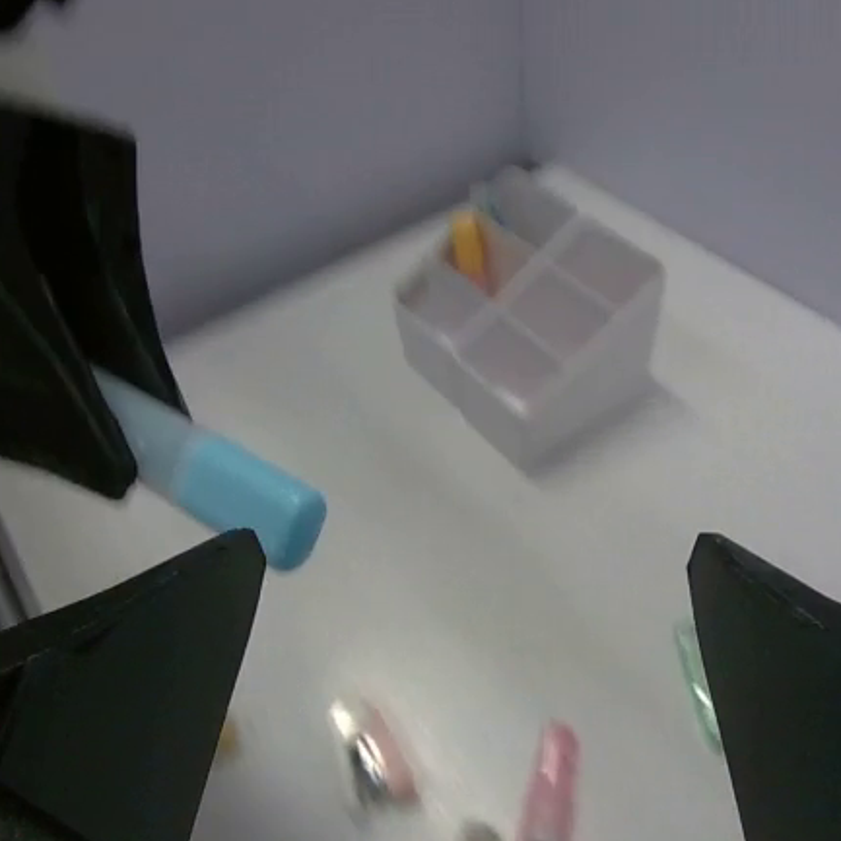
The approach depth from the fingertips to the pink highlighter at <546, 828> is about 1.4 in.
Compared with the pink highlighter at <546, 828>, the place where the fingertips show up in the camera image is higher.
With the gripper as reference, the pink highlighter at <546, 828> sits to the right.
